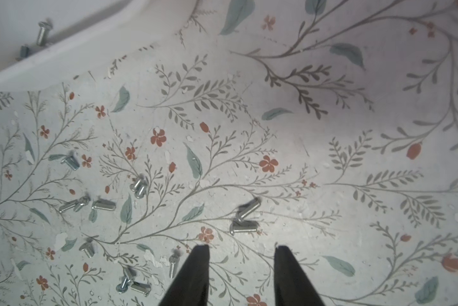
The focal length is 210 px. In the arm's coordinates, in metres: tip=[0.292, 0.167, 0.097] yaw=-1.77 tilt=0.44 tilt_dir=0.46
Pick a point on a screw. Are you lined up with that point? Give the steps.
Screw: at (46, 26)
Spot straight below the gripper: (271, 187)
Gap right in the image ≈ -0.227 m
Gap up in the image ≈ 0.137 m
Image right, in the arm's axes = (cos(yaw), sin(yaw)) = (cos(-1.77), sin(-1.77)) = (-0.198, -0.980)
Image up, in the arm's axes = (-sin(yaw), cos(yaw)) = (0.980, -0.198)
Move = gap right * image right + gap up * image up = -0.227 * (-0.198, -0.980) + 0.137 * (0.980, -0.198) = (0.179, 0.195) m
New position = tip + move = (0.292, 0.167) + (0.179, 0.195) = (0.471, 0.362) m
Distance to move = sqrt(0.179^2 + 0.195^2) = 0.265 m
Lined up (within 0.02 m)? 0.265 >= 0.02, so no
